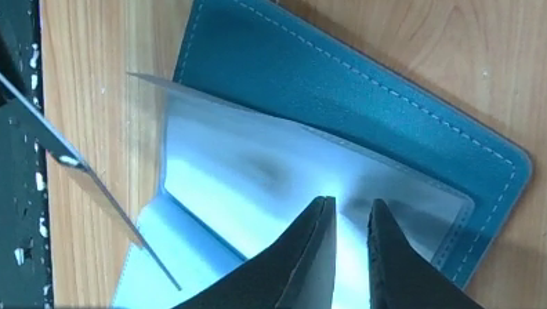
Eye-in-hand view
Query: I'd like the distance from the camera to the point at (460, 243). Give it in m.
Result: 0.140 meters
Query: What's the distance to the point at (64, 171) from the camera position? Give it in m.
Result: 0.250 meters
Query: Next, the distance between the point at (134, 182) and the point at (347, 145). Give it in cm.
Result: 9.7 centimeters
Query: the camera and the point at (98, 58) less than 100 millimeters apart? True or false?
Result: false
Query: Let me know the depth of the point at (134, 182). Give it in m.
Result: 0.223 meters
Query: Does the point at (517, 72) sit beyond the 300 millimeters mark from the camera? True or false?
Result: false
